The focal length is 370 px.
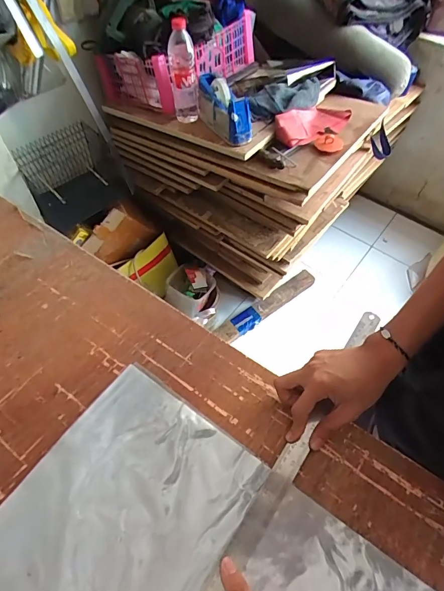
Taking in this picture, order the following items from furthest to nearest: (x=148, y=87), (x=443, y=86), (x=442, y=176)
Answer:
(x=442, y=176)
(x=443, y=86)
(x=148, y=87)

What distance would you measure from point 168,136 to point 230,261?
0.479 metres

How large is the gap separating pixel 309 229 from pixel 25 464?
0.999 metres

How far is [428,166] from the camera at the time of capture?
5.004ft

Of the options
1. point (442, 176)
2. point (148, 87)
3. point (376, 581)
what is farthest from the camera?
point (442, 176)

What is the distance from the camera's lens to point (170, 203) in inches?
48.32

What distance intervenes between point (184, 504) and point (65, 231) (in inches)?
35.09

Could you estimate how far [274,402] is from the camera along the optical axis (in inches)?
18.30

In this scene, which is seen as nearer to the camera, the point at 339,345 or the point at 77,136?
the point at 77,136

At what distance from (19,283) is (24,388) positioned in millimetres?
173

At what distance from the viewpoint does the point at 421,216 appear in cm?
171.8

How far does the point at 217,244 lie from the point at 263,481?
3.201 ft

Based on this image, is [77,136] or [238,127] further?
[77,136]

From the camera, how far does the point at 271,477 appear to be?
0.413 meters

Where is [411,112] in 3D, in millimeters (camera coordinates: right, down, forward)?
(710, -688, 1369)

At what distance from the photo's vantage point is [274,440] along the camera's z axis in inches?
17.21

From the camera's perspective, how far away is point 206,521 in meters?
0.388

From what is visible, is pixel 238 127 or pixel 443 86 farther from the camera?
pixel 443 86

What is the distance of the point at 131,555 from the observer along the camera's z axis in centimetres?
36.8

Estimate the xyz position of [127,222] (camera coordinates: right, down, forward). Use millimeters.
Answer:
(-294, -228, 1139)

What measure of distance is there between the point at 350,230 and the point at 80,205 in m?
1.183

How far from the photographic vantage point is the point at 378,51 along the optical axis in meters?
1.077

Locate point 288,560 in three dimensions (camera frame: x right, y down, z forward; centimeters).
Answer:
(6.7, 27.1, 37.3)
